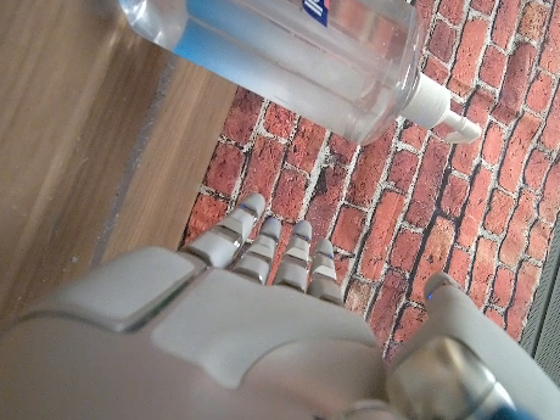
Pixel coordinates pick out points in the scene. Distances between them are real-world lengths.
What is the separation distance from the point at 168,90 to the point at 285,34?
0.170m

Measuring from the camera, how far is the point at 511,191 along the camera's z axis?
564mm

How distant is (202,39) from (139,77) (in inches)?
3.45

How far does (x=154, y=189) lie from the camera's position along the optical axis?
34.1 centimetres

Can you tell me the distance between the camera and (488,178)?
22.08 inches

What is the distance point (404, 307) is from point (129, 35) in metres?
0.603

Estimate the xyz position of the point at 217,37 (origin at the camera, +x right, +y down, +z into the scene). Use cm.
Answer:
(-3.5, -9.4, 17.2)

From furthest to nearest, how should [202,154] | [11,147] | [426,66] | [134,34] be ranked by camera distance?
[426,66] → [202,154] → [134,34] → [11,147]

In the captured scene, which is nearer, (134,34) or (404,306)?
(134,34)

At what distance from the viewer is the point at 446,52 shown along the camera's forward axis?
55.4 cm

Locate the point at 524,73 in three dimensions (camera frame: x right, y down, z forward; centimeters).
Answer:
(57.2, -29.8, 55.4)

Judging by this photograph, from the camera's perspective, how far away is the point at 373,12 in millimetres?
164

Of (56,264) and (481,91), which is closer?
(56,264)

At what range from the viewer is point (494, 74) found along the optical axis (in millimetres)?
555

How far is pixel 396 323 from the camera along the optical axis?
564 mm

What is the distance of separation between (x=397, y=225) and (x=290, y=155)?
0.879 feet

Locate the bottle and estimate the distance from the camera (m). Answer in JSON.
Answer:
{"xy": [287, 52], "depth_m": 0.164}

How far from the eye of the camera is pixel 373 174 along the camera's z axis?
21.80 inches
